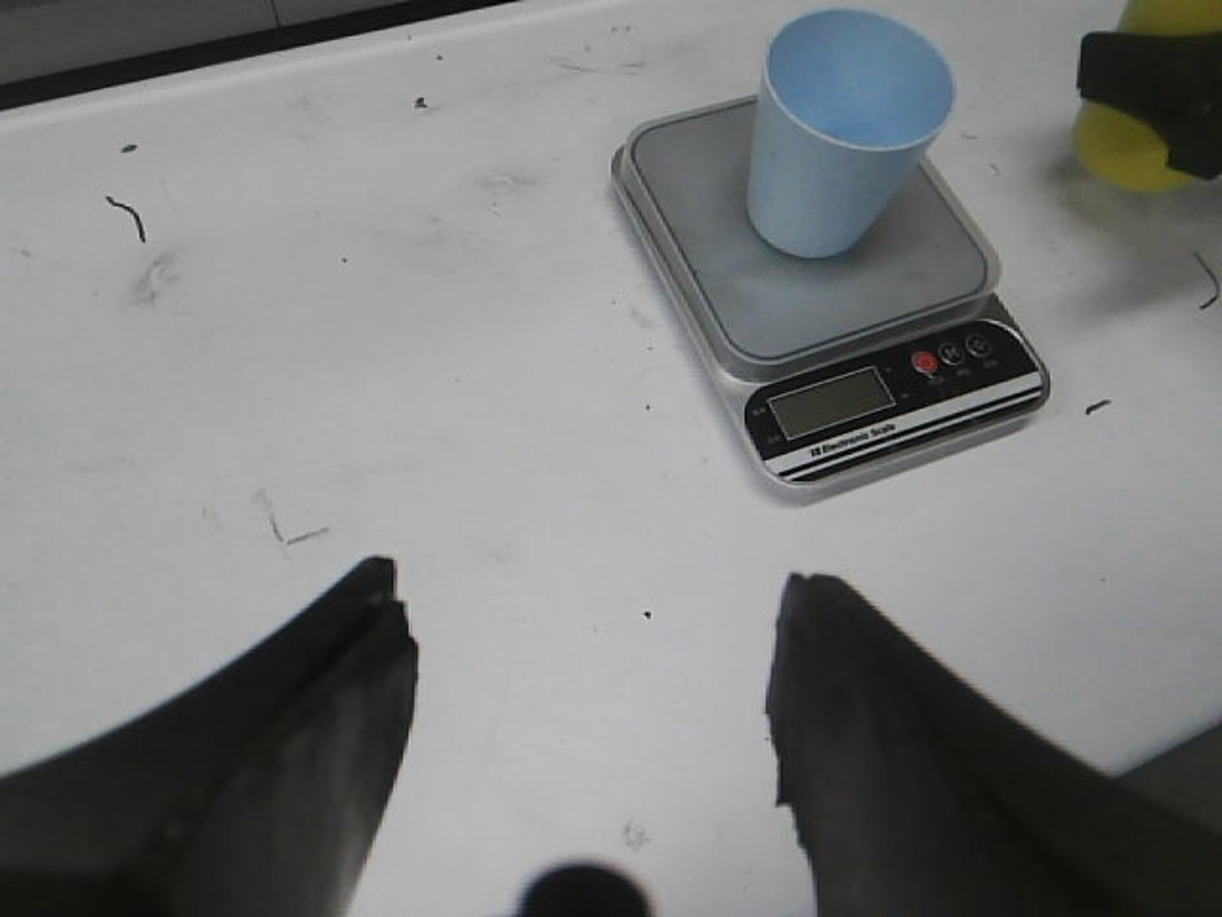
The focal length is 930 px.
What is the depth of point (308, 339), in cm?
43.1
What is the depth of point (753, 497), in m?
0.409
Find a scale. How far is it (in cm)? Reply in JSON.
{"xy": [860, 363], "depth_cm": 42.1}
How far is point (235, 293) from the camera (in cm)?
44.0
